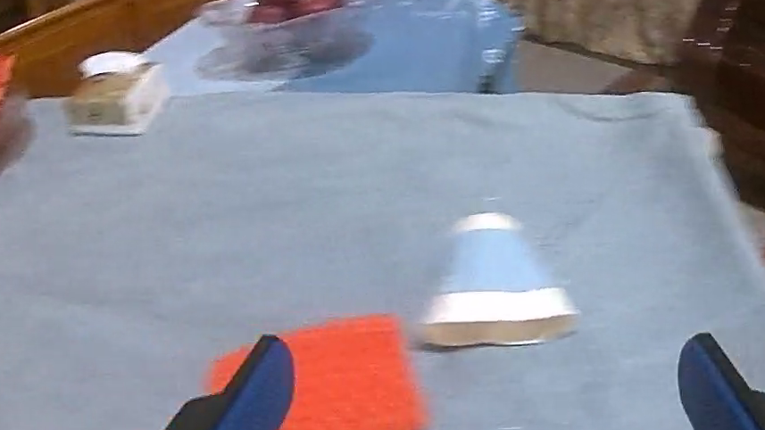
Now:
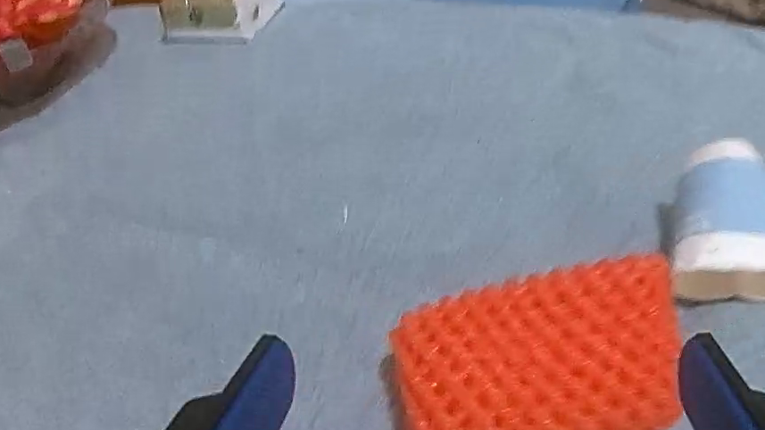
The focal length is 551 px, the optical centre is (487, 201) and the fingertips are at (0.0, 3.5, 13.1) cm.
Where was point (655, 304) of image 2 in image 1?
[391, 350]
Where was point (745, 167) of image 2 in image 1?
[499, 235]
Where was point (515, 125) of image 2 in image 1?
[341, 202]
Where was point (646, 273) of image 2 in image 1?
[384, 326]
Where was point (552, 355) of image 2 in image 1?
[320, 387]
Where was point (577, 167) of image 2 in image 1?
[385, 236]
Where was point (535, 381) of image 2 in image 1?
[306, 406]
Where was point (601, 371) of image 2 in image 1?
[351, 399]
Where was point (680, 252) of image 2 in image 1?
[435, 307]
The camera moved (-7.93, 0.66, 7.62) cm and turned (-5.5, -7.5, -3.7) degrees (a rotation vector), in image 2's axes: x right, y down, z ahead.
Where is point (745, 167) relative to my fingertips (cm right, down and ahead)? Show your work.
In image 1: (499, 235)
Lens distortion: too large to triangulate
Depth ≈ 25.2 cm
Right of the camera ≈ 12.8 cm
Down from the camera ≈ -1.7 cm
Offset = (right, down, depth) - fingertips = (12.8, -1.7, 25.2) - (0.0, 3.5, 13.1) = (12.8, -5.2, 12.1) cm
If I closed now, would that point be between the fingertips? no
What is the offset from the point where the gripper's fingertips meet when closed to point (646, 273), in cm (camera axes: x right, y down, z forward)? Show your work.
In image 1: (384, 326)
Lens distortion: small
Corrected for the turn = (384, 326) rotated by (5.5, 7.5, 3.7) degrees = (452, 265)
Shift in x = 452 - 646 = -194 px
Pixels from centre = 452 - 487 = -35 px
Depth = (focal length * move right - pixels from centre * move ahead) / shift = (551 * (-7.93) - (-35) * 7.62) / (-194) = (-4369.43 - (-266.7)) / (-194) = -4102.73 / (-194) = 21.1 cm
Right of the camera ≈ 6.3 cm
Down from the camera ≈ 2.9 cm
Offset = (right, down, depth) - fingertips = (6.3, 2.9, 21.1) - (0.0, 3.5, 13.1) = (6.3, -0.6, 8.0) cm
If I closed now, would that point be between the fingertips? no
